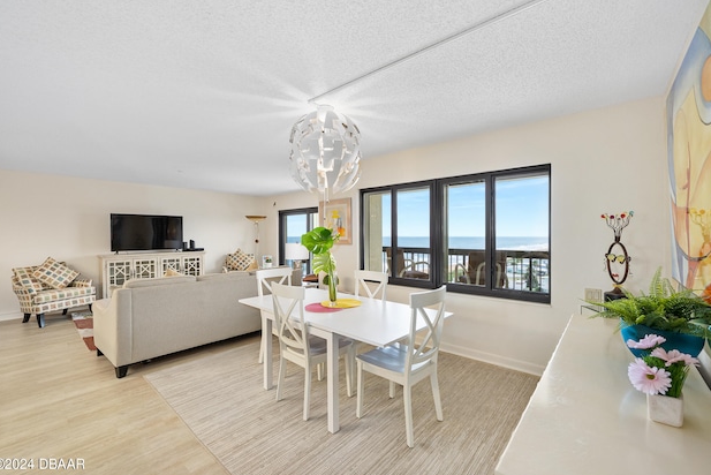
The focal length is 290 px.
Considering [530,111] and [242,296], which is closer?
[530,111]

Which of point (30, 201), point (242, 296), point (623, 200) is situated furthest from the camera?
point (30, 201)

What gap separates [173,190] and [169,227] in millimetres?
824

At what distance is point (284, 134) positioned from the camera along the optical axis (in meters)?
3.17

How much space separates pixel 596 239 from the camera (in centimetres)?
252

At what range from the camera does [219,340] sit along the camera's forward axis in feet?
11.9

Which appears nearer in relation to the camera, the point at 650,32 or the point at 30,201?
the point at 650,32

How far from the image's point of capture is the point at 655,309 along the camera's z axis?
1.05 metres

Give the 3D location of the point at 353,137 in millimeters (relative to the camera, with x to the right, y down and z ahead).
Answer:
(-16, -776, 2306)

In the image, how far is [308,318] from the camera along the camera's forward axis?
2.21m

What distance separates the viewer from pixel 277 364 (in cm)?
307

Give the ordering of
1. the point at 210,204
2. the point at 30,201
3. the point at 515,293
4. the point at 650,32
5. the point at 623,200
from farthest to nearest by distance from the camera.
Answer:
the point at 210,204
the point at 30,201
the point at 515,293
the point at 623,200
the point at 650,32

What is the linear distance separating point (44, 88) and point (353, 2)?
91.2 inches

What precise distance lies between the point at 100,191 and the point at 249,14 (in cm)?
595

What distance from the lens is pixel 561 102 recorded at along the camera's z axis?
2.39 meters

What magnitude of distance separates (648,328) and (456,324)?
2407mm

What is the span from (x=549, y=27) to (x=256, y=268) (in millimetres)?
4453

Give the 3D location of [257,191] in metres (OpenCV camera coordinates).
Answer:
(-2.26, -1.05, 6.86)

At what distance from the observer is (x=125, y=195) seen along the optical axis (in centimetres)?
585

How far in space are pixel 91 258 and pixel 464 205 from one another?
6.57 m

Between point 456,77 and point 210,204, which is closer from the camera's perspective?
point 456,77

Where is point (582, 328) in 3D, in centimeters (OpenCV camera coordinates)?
(137, 55, 175)

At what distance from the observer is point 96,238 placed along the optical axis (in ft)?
18.3
